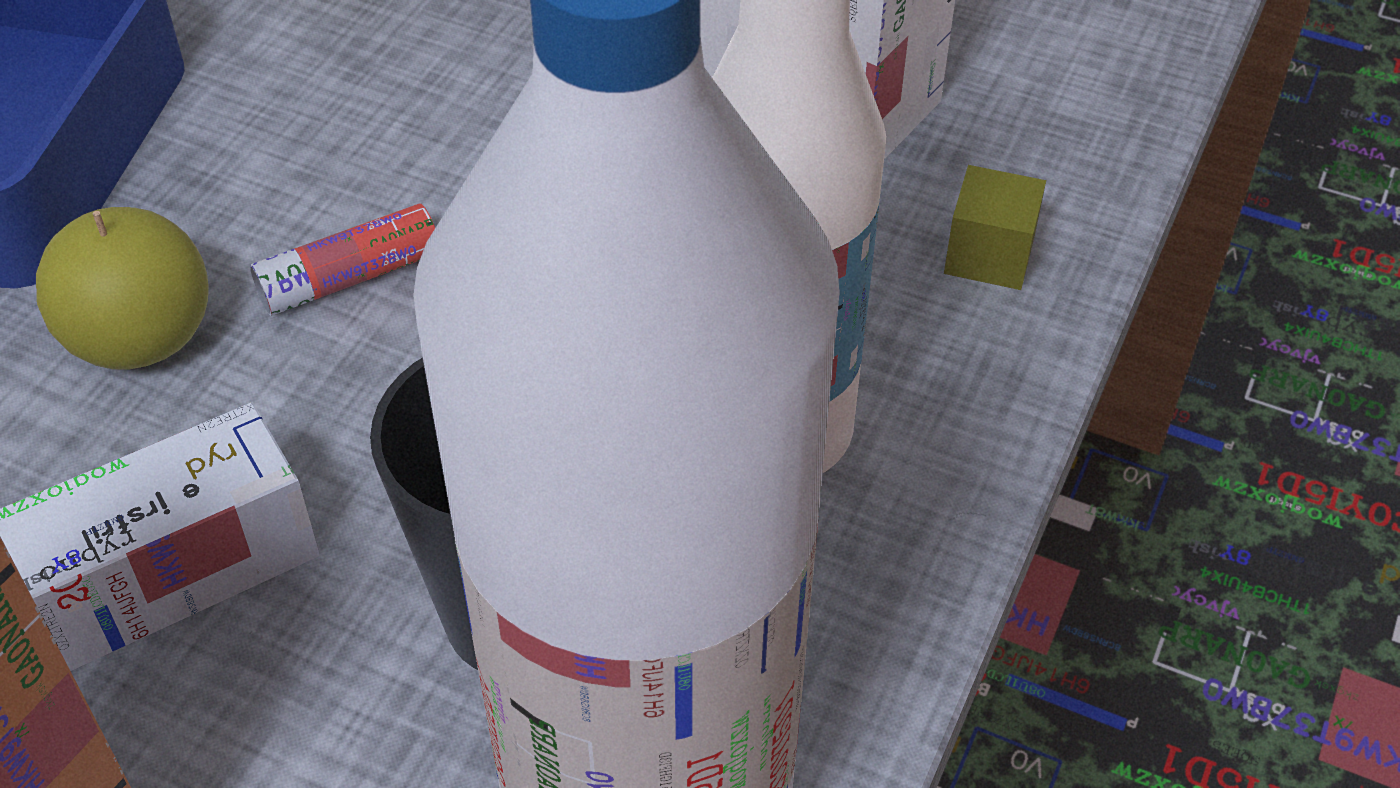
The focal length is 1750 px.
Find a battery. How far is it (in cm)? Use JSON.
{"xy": [342, 259], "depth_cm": 66.5}
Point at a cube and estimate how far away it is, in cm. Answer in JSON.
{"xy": [994, 227], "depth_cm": 66.1}
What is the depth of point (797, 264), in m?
0.344
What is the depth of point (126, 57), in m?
0.709
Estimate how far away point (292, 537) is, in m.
0.583
